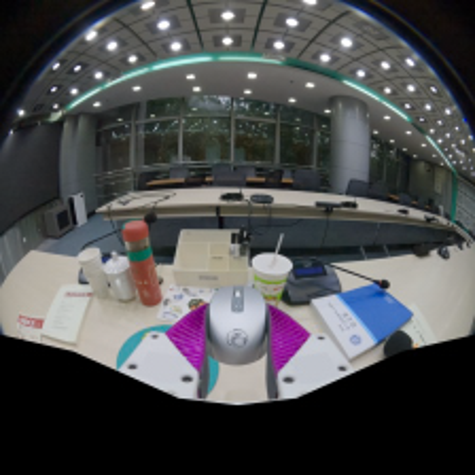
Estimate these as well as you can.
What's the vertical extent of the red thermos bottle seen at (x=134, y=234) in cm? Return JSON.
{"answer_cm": 22.1}
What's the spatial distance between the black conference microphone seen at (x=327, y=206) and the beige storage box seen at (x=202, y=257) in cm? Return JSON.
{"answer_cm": 141.0}
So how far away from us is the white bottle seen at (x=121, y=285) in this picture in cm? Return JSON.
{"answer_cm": 40.0}
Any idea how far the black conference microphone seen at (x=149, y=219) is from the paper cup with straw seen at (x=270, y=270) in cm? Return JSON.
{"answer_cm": 34.5}
